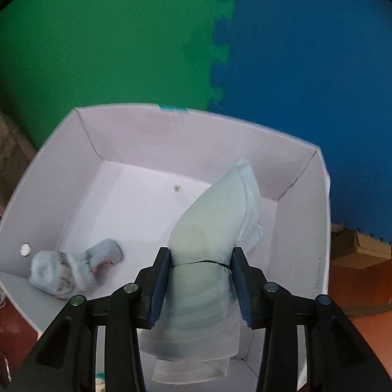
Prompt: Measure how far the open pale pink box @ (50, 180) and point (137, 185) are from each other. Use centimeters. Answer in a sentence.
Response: The direct distance between the open pale pink box @ (50, 180) and point (137, 185) works out to 12 centimeters.

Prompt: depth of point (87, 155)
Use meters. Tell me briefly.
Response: Along the camera's viewing axis, point (87, 155) is 0.23 meters out.

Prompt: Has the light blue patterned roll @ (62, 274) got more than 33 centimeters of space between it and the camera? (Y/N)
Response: N

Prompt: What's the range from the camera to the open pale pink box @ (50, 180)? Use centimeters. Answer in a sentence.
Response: Looking through the camera, the open pale pink box @ (50, 180) is about 17 centimeters away.

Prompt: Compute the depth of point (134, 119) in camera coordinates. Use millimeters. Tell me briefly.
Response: Along the camera's viewing axis, point (134, 119) is 178 millimeters out.

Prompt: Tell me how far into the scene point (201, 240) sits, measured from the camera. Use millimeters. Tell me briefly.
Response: Along the camera's viewing axis, point (201, 240) is 101 millimeters out.

